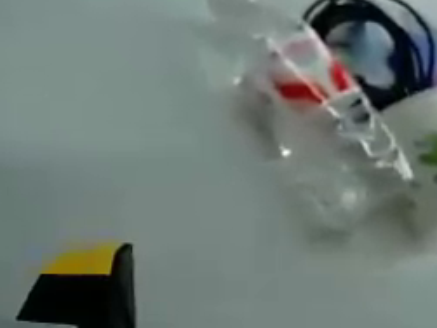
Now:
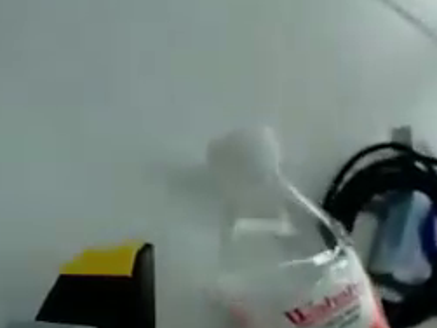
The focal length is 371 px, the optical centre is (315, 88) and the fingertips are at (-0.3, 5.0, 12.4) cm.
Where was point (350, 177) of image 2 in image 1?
[313, 17]
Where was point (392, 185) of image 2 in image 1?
[348, 17]
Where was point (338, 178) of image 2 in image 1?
[304, 17]
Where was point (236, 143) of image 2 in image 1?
out of view
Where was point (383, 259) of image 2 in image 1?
[353, 70]
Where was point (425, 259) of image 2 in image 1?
[390, 70]
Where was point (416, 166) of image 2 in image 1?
out of view
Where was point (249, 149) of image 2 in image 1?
out of view
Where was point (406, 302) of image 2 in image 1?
[379, 99]
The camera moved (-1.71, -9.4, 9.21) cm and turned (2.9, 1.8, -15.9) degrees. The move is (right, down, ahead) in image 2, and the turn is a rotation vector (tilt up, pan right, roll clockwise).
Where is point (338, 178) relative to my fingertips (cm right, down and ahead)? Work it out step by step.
Match in image 1: (304, 17)
Lens distortion: small
With the camera's turn undone = (304, 17) rotated by (-2.9, -1.8, 15.9) degrees = (310, 34)
Disparity in y = 34 - 178 = -144 px
Pixels from centre = 34 - 88 = -54 px
Depth = (focal length * move down - pixels from centre * move ahead) / disparity = (371 * (-9.4) - (-54) * 9.21) / (-144) = (-3487.4 - (-497.34)) / (-144) = -2990.06 / (-144) = 20.8 cm
Right of the camera = (x - centre x) * depth / focal length = (338 - 315) * 20.8 / 371 = 1.3 cm
Down from the camera = (y - centre y) * depth / focal length = (178 - 88) * 20.8 / 371 = 5.0 cm
From the fingertips = (right, down, depth) - fingertips = (1.3, 5.0, 20.8) - (-0.3, 5.0, 12.4) = (1.6, 0.0, 8.4) cm
Is that point where the fingertips would close? no
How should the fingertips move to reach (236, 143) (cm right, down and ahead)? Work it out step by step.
Match in image 1: out of view, so can't triangulate
Depth ≈ 15.2 cm
Right of the camera = (x - centre x) * depth / focal length = (236 - 315) * 15.2 / 371 = -3.2 cm
Down from the camera = (y - centre y) * depth / focal length = (143 - 88) * 15.2 / 371 = 2.3 cm
From the fingertips = (right, down, depth) - fingertips = (-3.2, 2.3, 15.2) - (-0.3, 5.0, 12.4) = (-2.9, -2.7, 2.8) cm
Is that point where the fingertips would close? no
